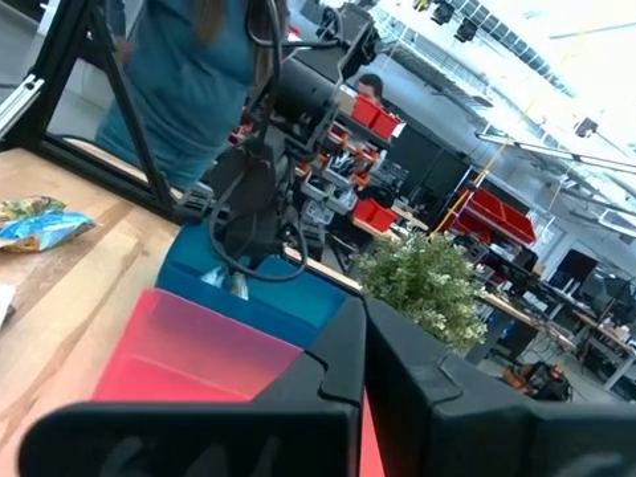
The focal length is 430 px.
What is the depth value of pixel (400, 176)? Measure in inches. Answer in a sentence. Along the camera's viewing axis, pixel (400, 176) is 162.3 inches out.
Estimate depth: pixel (172, 350). Measure in inches. Answer in a sentence. The distance between the lens and pixel (172, 350) is 15.0 inches.
What is the depth value of pixel (400, 194)? Measure in inches. Answer in a sentence. Seen from the camera, pixel (400, 194) lies at a depth of 163.2 inches.
Depth-wise, which is further back, pixel (482, 175) or pixel (7, 187)? Answer in a sentence. Between pixel (7, 187) and pixel (482, 175), the one that lies farther from the camera is pixel (482, 175).
